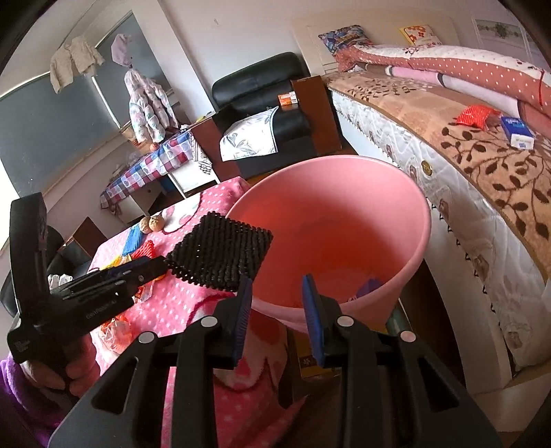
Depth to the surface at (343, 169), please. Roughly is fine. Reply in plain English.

Looks like 27 cm.

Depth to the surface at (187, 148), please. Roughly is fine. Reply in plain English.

Looks like 136 cm.

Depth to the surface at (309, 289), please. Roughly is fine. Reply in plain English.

Looks like 10 cm.

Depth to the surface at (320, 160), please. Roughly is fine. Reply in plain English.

Looks like 28 cm.

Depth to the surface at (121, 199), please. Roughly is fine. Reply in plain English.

Looks like 163 cm.

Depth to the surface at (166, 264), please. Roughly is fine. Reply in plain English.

Looks like 17 cm.

